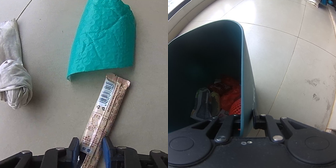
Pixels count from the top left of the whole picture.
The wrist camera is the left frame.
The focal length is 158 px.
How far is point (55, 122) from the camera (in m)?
0.183
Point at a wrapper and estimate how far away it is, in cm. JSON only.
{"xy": [102, 115], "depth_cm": 17.2}
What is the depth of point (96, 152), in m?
0.160
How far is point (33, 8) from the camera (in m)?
0.212
